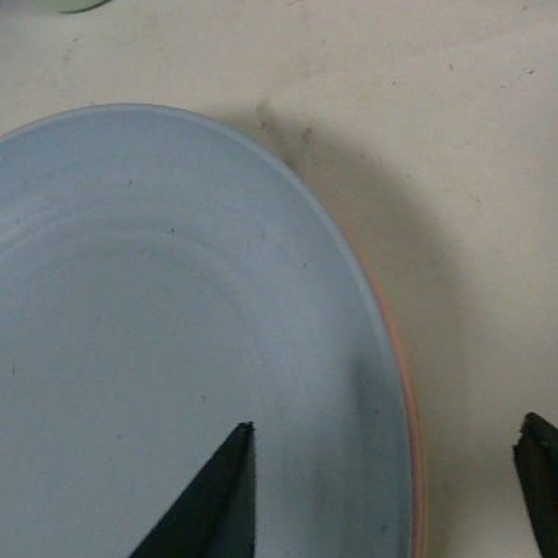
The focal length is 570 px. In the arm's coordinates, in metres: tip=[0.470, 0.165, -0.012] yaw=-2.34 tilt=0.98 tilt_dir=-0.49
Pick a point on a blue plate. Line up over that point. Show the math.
Blue plate: pixel (114, 383)
Spot straight below the gripper: (393, 449)
Gap right in the picture ≈ -0.099 m
Gap up in the picture ≈ 0.029 m
Picture right, in the arm's axes = (cos(yaw), sin(yaw)) = (cos(-2.34), sin(-2.34)) = (-0.696, -0.718)
Picture up, in the arm's axes = (-sin(yaw), cos(yaw)) = (0.718, -0.696)
Move = gap right * picture right + gap up * picture up = -0.099 * (-0.696, -0.718) + 0.029 * (0.718, -0.696) = (0.090, 0.051) m
Goal = tip + move = (0.470, 0.165) + (0.090, 0.051) = (0.560, 0.216) m
Length of the move = sqrt(0.090^2 + 0.051^2) = 0.103 m
Lined up before moving (within 0.02 m)? 0.103 >= 0.02, so no
